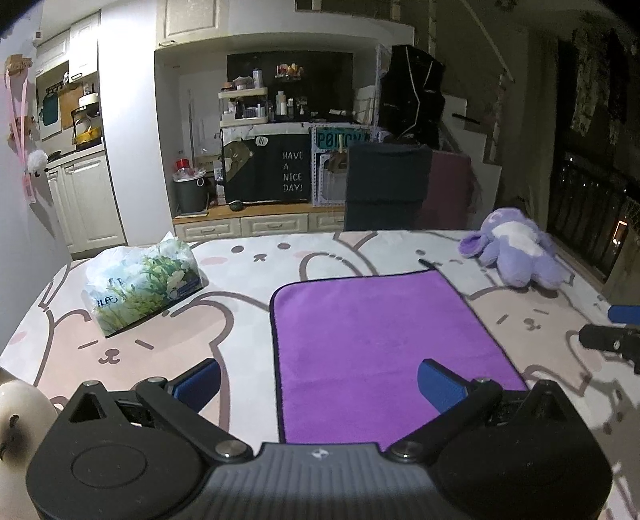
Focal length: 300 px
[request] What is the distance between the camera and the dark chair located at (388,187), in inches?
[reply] 46.0
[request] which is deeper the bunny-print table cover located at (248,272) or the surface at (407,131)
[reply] surface at (407,131)
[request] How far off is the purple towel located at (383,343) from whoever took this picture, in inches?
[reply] 13.9
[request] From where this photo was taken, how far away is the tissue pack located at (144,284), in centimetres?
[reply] 35.6
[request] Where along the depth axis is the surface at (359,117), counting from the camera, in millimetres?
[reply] 1928
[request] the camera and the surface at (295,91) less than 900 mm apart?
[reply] nope
